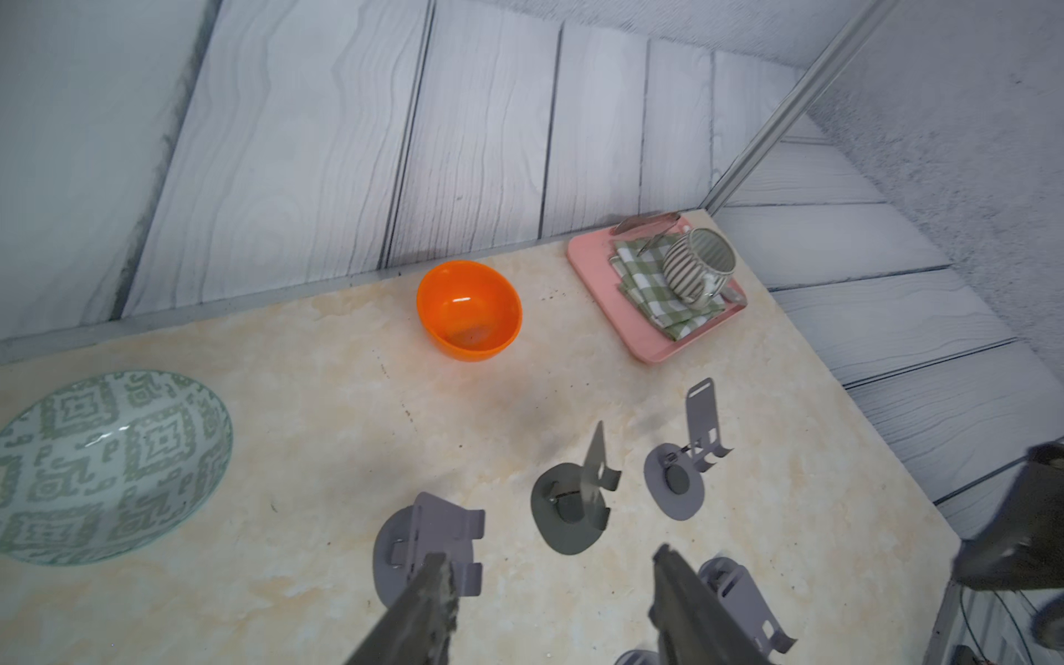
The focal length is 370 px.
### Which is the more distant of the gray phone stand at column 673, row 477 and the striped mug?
The striped mug

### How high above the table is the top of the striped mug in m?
About 0.086 m

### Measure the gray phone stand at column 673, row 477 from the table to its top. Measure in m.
About 0.097 m

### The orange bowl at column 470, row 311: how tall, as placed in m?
About 0.054 m

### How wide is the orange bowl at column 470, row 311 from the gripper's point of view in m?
About 0.102 m

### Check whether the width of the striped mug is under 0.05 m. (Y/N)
N

